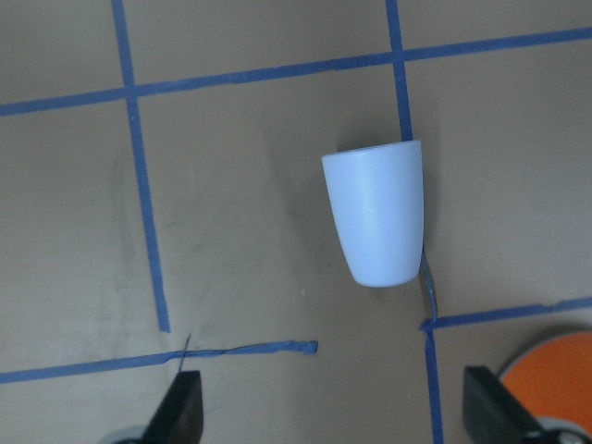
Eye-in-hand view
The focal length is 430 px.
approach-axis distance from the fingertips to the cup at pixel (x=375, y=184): 16.1 cm
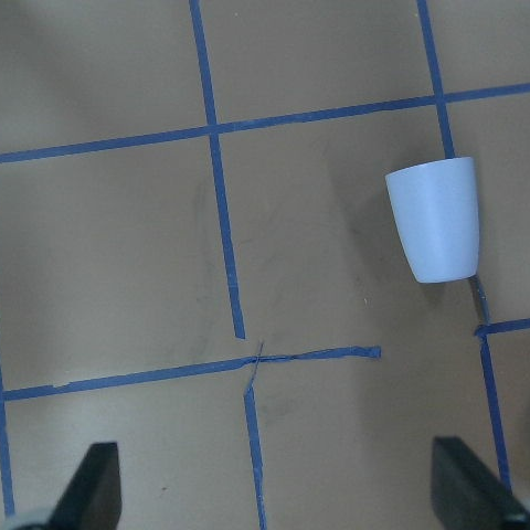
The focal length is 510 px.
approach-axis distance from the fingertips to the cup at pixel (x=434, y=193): 30.4 cm
